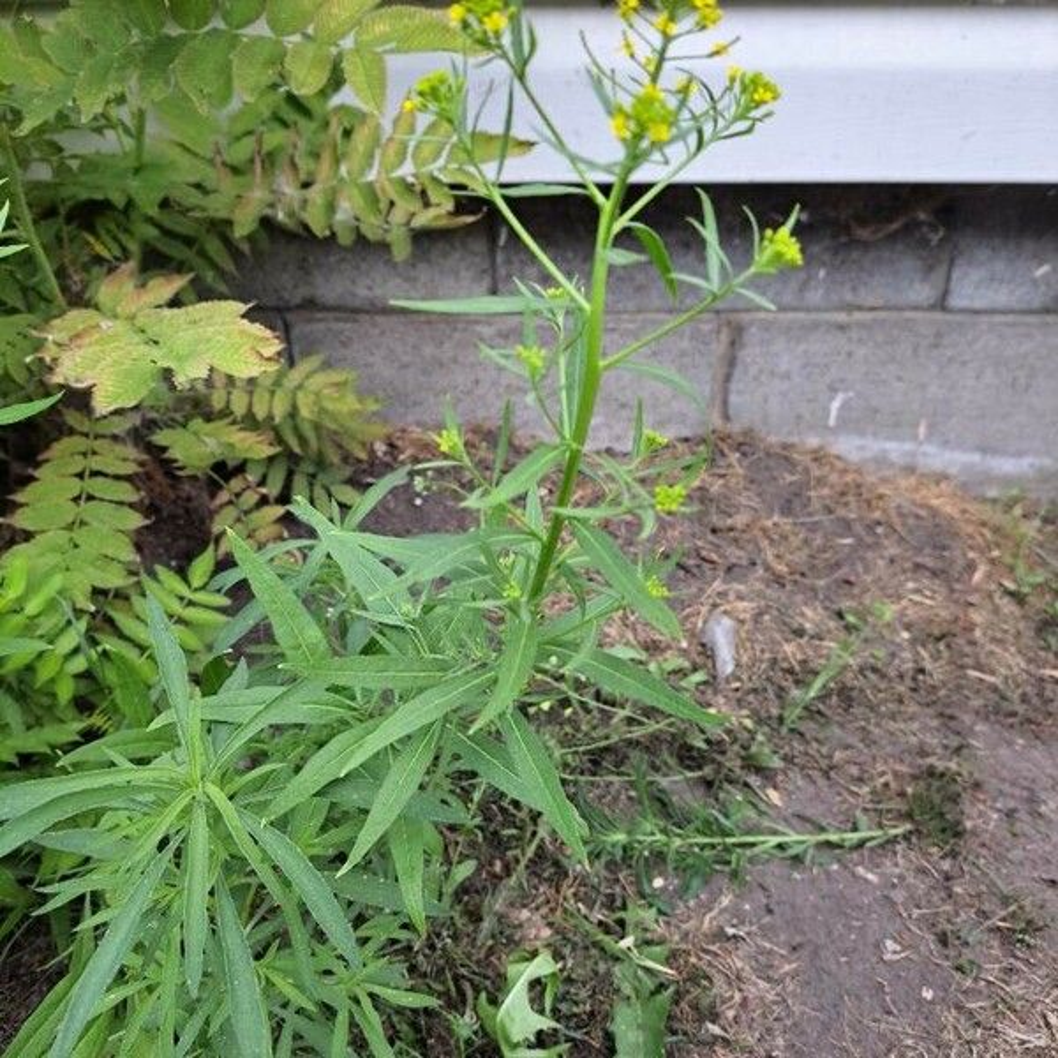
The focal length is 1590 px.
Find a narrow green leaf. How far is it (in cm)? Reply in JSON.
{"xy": [196, 896], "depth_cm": 79.3}
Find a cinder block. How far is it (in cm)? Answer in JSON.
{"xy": [829, 233], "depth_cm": 140.4}
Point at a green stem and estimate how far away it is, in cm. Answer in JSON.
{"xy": [586, 383], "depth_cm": 76.4}
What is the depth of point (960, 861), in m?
1.138
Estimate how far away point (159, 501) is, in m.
1.289
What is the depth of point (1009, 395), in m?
1.492
